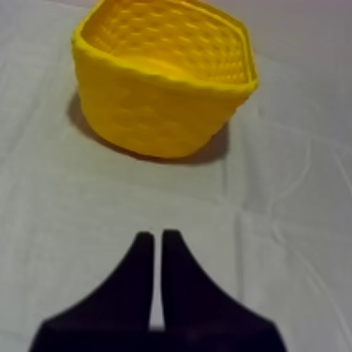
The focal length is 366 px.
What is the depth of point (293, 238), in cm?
35.6
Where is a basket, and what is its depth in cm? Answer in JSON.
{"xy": [161, 79], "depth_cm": 29.2}
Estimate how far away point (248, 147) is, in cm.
43.4
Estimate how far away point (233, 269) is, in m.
0.313
